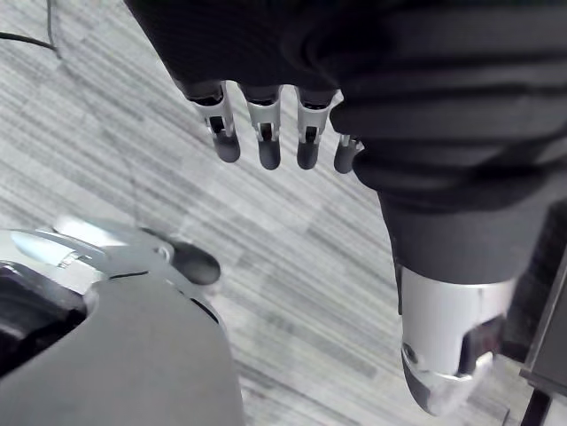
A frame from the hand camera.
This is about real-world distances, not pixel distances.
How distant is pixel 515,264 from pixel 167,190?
roughly 0.608 metres

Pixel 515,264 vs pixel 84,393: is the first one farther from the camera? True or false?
False

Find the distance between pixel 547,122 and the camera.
Maybe 0.044 metres.

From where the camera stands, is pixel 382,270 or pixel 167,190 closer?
Pixel 167,190.

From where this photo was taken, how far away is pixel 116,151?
Roughly 0.554 metres from the viewpoint.

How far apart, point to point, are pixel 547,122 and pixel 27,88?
Looks like 0.778 metres.

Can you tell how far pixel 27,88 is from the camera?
I'd say 0.519 metres.

